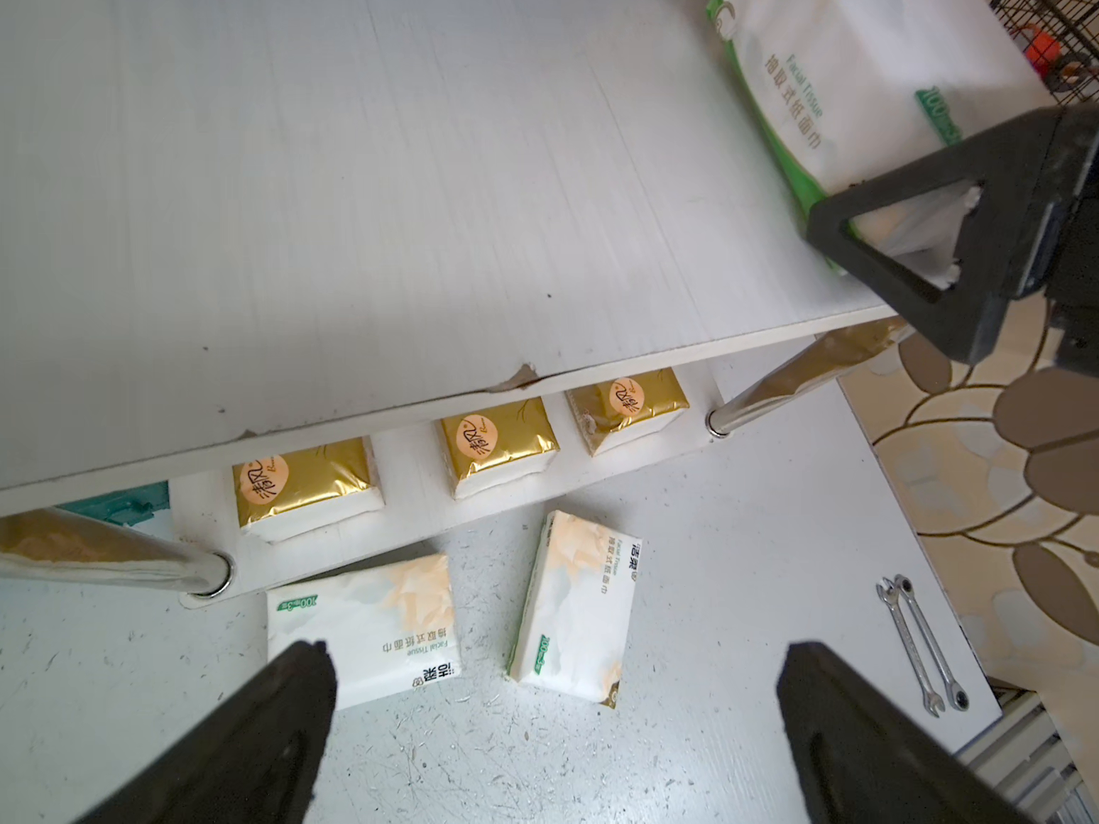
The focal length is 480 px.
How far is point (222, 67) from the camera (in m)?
0.154
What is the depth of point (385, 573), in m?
0.376
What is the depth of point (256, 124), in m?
0.150
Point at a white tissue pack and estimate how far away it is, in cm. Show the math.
Position in the image: (577, 609)
Opposite edges: (527, 594), (629, 620)
Size in the image = sqrt((629 - 527)^2 + (620 - 594)^2) = 105 px
Actual size ≈ 9.2 cm
Depth = focal length * actual size / size in the image = 480 * 9.2 / 105 = 42.1 cm
